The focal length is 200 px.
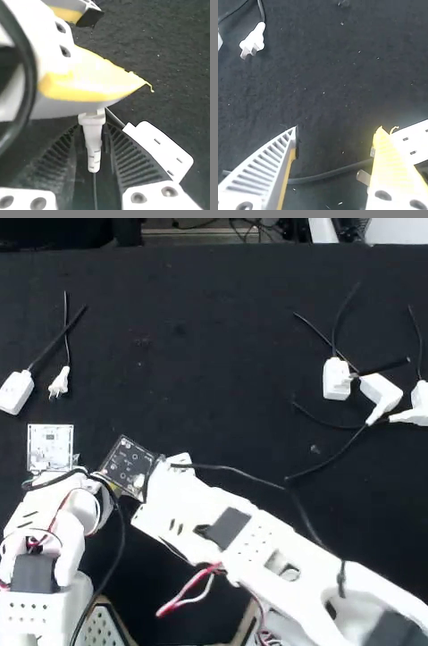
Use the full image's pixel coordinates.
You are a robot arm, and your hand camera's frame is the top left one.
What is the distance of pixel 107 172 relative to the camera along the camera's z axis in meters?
0.16

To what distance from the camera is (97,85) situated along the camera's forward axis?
0.07m

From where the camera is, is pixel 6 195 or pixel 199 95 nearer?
pixel 6 195

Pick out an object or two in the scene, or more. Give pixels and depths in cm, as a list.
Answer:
- white slotted plate [162, 151]: 14.9 cm
- white plug [93, 151]: 12.3 cm

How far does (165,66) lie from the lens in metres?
0.19

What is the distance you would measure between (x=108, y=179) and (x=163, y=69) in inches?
4.33

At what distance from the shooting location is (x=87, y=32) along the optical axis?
185mm

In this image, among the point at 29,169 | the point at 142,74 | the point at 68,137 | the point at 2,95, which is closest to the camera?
the point at 2,95

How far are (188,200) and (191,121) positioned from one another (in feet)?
0.39

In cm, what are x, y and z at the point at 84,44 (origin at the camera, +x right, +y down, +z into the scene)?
(-1.9, -5.6, 18.2)

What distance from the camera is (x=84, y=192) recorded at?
15.6cm

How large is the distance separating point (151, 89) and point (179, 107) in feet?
0.10

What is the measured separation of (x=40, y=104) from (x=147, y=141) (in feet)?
0.34

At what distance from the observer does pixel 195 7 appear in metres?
0.21

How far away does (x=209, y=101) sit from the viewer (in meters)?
0.18

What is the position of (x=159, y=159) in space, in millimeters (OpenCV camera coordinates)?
(40, 40, 147)

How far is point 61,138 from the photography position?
10.9 centimetres

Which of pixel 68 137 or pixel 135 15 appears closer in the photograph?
pixel 68 137
